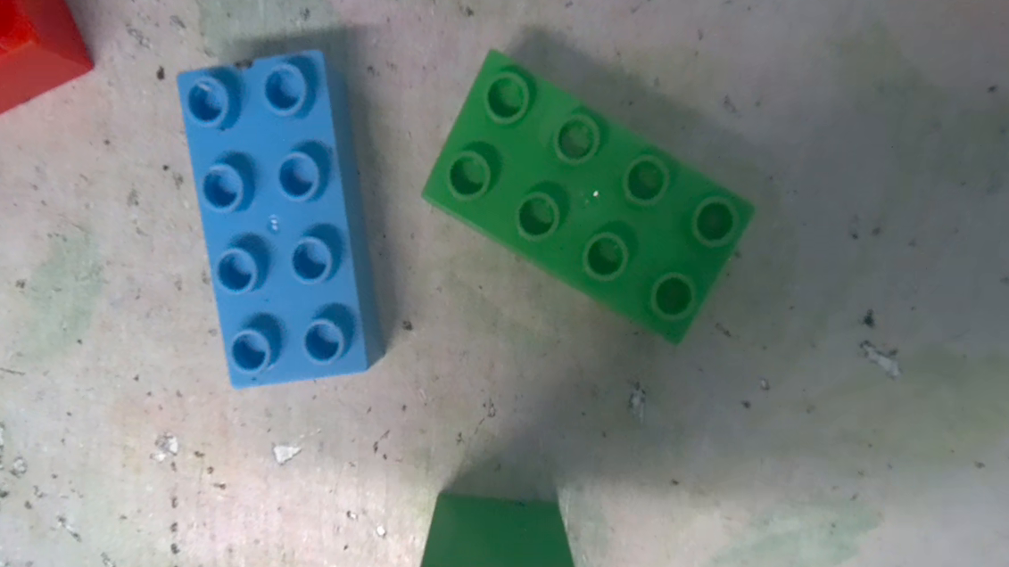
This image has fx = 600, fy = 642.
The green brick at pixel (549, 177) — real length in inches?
2.5

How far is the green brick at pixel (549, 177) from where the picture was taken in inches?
5.1

